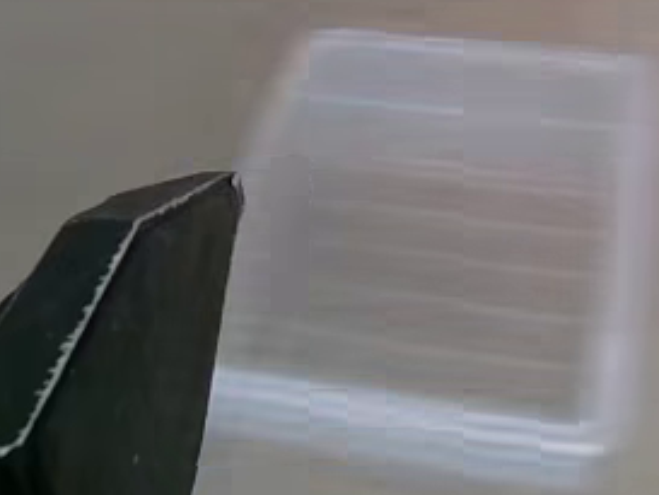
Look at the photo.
Q1. Please tell me the depth of the spot at pixel column 170, row 353 as seen from the camera.
A: 8.5 cm B: 5.5 cm
A1. A

Q2. Depth to the spot at pixel column 59, row 428, please.
A: 3.3 cm B: 6.6 cm
A2. B

Q3. Of the spot at pixel column 184, row 491 and the spot at pixel column 49, row 385, which lies nearer to the camera?
A: the spot at pixel column 49, row 385 B: the spot at pixel column 184, row 491
A3. A

Q4. Compute the depth of the spot at pixel column 54, row 339 in camera coordinates.
A: 12.4 cm B: 3.8 cm C: 6.9 cm
A4. C

Q5. Depth of the spot at pixel column 187, row 411 from the viewer?
A: 4.7 cm B: 9.0 cm
A5. B

Q6. Estimate, in the real 3D scene, the distance from the spot at pixel column 49, row 385 to the spot at pixel column 170, row 353.
A: 0.9 cm B: 4.2 cm C: 2.0 cm
A6. C

Q7. Report the point-to-point distance between the spot at pixel column 184, row 491 and the spot at pixel column 59, row 428.
A: 1.3 cm B: 2.6 cm C: 5.3 cm
A7. B

